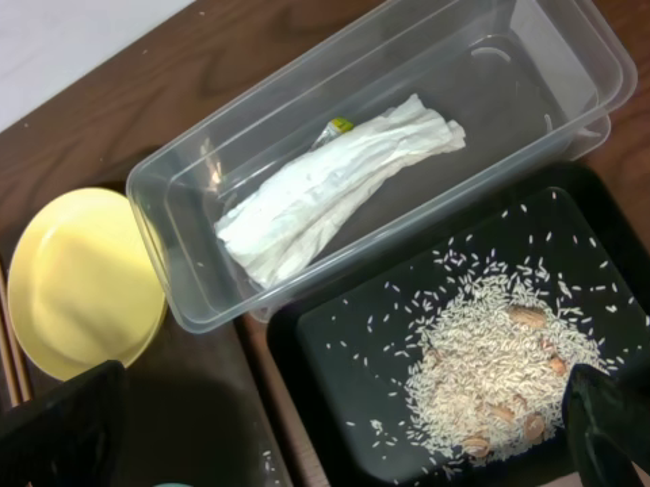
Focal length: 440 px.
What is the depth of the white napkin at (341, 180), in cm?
34.6
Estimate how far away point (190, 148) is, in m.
0.318
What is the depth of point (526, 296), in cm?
33.4
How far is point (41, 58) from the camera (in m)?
0.428
